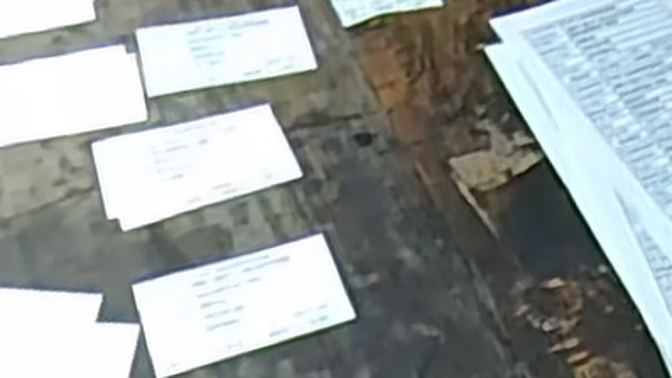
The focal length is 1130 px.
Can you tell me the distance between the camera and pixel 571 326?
1.668ft

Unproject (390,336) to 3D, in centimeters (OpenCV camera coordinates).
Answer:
(2.5, 6.6, 50.7)

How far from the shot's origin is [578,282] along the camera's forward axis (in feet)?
1.715

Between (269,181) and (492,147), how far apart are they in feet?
0.377

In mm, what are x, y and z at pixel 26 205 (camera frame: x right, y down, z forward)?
(-145, 8, 567)

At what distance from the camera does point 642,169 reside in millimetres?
568

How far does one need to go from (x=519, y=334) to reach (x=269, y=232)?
0.130m

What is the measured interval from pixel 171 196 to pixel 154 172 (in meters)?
0.019

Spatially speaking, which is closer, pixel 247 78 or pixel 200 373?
pixel 200 373

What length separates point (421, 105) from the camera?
1.985 ft

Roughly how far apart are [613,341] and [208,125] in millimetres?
237

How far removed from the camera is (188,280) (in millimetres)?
534

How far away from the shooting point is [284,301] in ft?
1.714

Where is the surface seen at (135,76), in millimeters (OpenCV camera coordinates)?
(-103, -59, 620)

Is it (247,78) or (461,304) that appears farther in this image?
(247,78)

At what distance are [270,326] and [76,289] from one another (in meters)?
0.091

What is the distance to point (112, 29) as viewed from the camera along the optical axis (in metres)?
0.646

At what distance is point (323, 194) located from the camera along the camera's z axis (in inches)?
22.19

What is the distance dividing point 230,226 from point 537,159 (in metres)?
0.158

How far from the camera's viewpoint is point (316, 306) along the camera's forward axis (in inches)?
20.46
